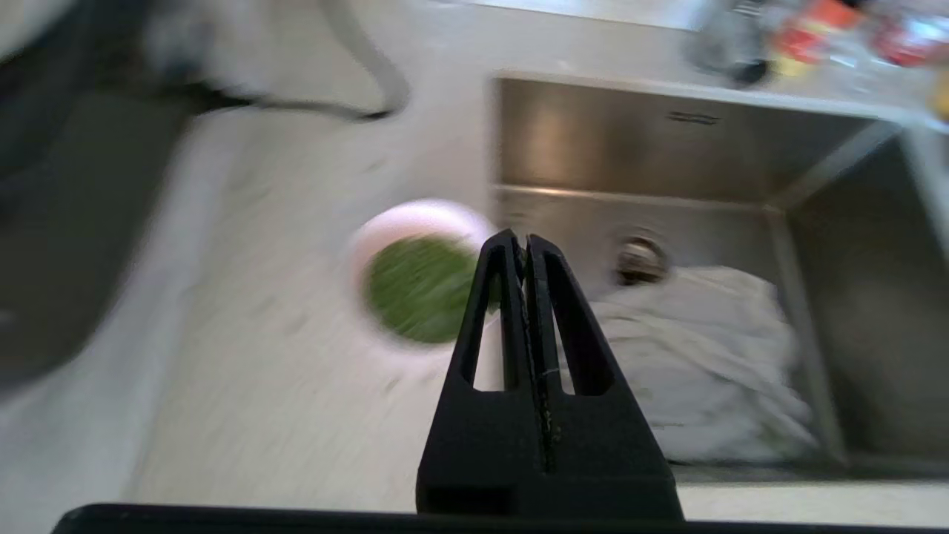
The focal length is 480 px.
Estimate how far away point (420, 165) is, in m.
0.47
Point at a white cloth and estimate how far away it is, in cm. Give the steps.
Pixel: (697, 331)
Edges: (672, 273), (752, 461)
Apparent size = √((752 − 672)² + (461 − 273)²) = 204 px
Real size ≈ 24.4 cm
Depth = focal length × real size / apparent size = 480 × 24.4 / 204 = 57.4 cm
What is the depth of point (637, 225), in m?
0.69
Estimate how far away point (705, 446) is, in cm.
54.4
